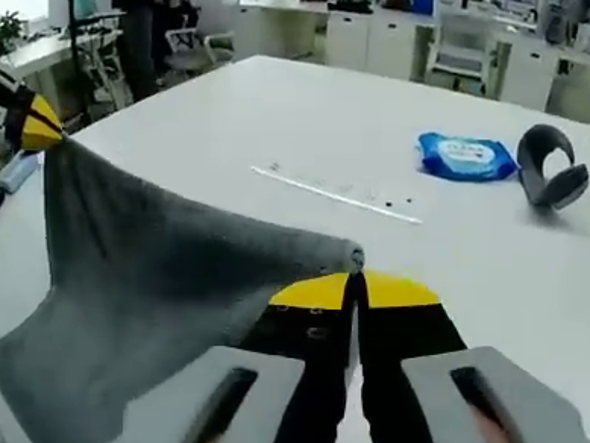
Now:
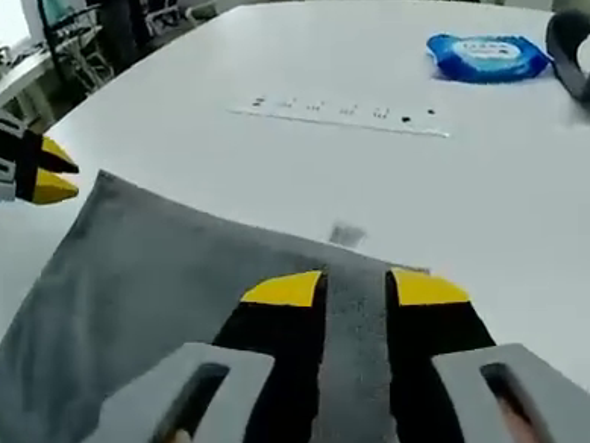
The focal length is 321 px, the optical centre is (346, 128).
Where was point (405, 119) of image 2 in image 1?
[388, 204]
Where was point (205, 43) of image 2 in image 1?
[220, 89]
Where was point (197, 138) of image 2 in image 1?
[219, 187]
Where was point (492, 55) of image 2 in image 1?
[468, 158]
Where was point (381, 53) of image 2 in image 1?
[378, 139]
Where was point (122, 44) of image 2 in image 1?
[138, 52]
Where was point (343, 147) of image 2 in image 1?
[337, 220]
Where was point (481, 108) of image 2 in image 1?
[449, 203]
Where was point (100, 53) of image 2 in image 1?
[116, 56]
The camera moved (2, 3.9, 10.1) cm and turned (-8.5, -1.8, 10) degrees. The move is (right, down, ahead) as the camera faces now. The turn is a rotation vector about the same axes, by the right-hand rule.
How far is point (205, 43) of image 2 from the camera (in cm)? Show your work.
Same point in image 1: (220, 89)
Lens distortion: too large to triangulate
Estimated depth: about 70.8 cm
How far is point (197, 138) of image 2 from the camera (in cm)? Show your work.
Same point in image 1: (219, 187)
Lens distortion: too large to triangulate
Estimated depth: about 36.8 cm
